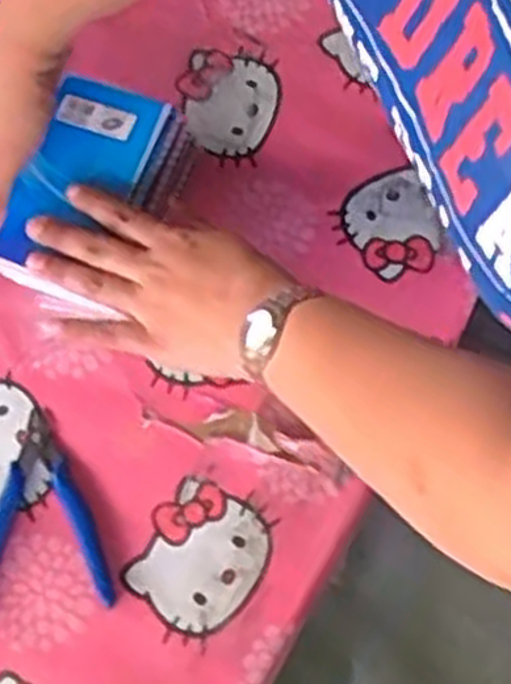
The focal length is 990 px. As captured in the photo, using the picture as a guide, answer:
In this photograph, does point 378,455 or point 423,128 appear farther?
point 378,455

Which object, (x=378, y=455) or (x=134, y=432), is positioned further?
(x=134, y=432)

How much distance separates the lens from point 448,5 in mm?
311

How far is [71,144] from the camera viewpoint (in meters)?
0.601

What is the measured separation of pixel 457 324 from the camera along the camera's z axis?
643 millimetres

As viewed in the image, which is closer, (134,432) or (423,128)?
(423,128)

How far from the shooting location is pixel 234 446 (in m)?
0.622

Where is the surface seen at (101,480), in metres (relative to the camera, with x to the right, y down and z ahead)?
(-0.094, 0.083, 0.626)

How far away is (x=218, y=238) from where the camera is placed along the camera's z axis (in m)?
0.574

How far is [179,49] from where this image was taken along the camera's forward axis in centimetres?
69.1

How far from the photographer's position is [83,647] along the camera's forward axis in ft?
1.948

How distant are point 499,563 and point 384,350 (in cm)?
12.3

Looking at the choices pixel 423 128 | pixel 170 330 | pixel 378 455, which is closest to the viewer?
pixel 423 128

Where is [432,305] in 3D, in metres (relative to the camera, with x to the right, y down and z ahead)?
(0.115, -0.024, 0.643)

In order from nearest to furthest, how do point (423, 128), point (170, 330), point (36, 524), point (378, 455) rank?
point (423, 128) < point (378, 455) < point (170, 330) < point (36, 524)

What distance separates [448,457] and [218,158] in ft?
1.134

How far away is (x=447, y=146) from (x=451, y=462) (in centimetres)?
12.6

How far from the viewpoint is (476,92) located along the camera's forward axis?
0.301 m

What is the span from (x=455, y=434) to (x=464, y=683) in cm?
100.0

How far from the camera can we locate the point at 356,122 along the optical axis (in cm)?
67.4

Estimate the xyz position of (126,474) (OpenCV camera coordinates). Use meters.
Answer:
(-0.078, 0.079, 0.625)

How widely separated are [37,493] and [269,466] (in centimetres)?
14.3

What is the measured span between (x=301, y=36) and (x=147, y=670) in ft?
1.396
